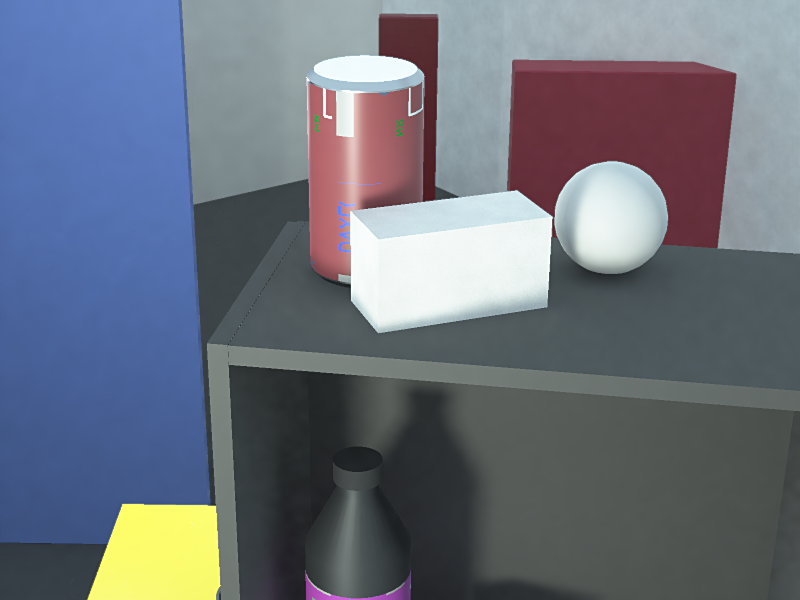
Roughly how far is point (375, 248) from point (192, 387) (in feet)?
7.375

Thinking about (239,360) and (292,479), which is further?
(292,479)

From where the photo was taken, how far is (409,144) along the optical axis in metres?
0.764

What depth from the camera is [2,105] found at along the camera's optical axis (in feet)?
8.766

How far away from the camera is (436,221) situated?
2.429ft

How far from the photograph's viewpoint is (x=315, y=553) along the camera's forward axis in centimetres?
83.3

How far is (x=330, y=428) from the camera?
94.6cm

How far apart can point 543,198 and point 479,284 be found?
343.9cm

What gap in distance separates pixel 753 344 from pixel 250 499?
297mm

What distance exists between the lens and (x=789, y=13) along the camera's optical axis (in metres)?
3.786

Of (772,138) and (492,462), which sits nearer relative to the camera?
(492,462)

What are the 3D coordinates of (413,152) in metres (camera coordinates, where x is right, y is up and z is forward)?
(0.008, 0.083, 0.769)

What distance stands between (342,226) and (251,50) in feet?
14.372

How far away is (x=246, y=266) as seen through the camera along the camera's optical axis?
4571 millimetres

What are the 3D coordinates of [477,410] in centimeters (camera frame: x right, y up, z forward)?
(5.2, -7.4, 92.2)

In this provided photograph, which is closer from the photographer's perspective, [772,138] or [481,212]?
[481,212]

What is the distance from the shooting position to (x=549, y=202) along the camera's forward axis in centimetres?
415.8
